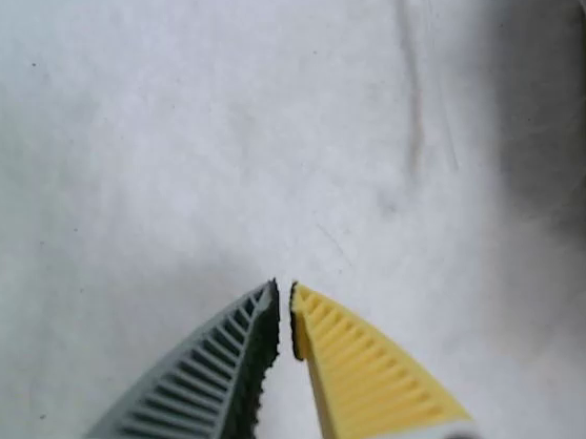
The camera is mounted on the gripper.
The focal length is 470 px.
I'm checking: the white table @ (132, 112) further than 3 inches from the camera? yes
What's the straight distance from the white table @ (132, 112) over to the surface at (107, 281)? roughly 2.4 inches
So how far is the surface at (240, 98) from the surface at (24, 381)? roughly 4.7 inches
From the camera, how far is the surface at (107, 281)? roughly 6.5 inches
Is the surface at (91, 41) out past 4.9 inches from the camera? yes
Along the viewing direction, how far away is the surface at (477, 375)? roughly 5.8 inches
